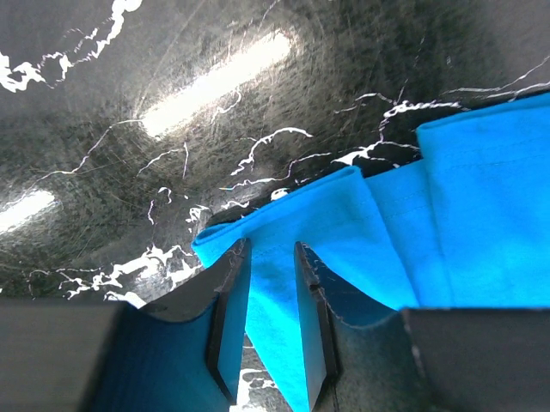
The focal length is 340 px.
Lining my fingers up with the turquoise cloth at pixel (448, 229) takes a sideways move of 0.075 meters right.
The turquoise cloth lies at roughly 0.141 meters from the camera.
